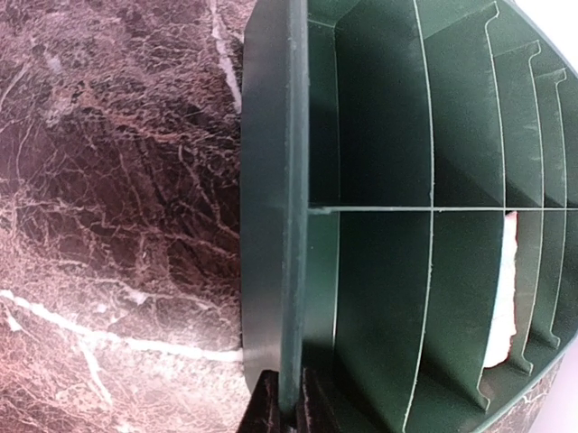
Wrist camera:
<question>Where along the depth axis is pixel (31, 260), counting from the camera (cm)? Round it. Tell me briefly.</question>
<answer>It's roughly 11 cm from the lens.</answer>
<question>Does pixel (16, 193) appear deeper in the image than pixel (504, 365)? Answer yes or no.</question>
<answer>no</answer>
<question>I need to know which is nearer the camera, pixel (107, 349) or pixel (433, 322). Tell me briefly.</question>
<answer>I'd say pixel (107, 349).</answer>
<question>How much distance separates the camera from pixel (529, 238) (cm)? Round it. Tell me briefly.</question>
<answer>About 16 cm.</answer>
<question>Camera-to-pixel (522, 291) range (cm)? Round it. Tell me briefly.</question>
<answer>Close to 16 cm.</answer>
